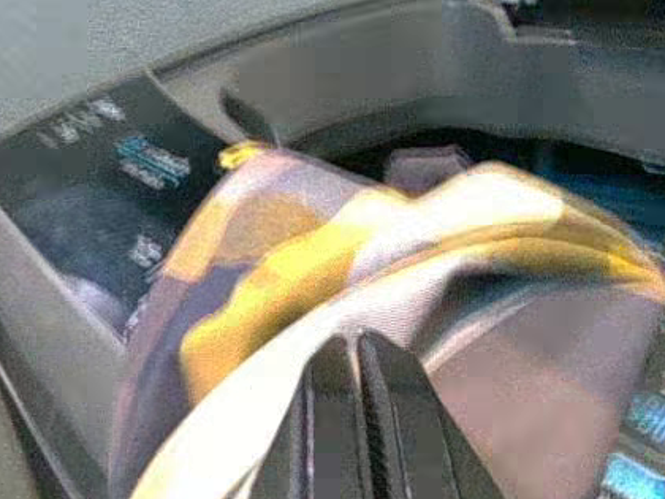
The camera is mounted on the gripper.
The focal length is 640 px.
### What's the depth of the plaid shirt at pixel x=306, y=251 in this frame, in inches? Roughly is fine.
Roughly 6 inches.

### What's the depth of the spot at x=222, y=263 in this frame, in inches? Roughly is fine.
Roughly 7 inches.

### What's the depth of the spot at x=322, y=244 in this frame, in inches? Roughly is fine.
Roughly 6 inches.

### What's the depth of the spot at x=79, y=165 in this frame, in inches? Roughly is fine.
Roughly 11 inches.

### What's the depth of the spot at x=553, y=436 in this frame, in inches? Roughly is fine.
Roughly 5 inches.

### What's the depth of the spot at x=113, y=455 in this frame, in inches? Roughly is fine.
Roughly 6 inches.

